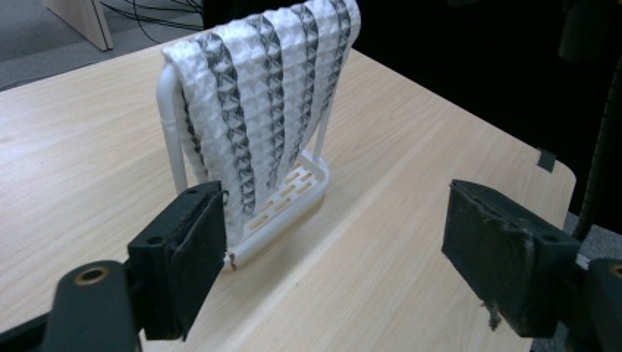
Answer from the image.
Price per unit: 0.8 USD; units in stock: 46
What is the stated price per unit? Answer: The stated price per unit is 0.8 USD.
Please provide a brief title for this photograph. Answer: Striped Towel on a White Rack
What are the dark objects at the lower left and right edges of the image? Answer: They appear to be the black jaws of a gripper.
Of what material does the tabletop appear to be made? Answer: Wood or wood-effect laminate
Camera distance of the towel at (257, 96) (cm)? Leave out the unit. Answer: 17.4
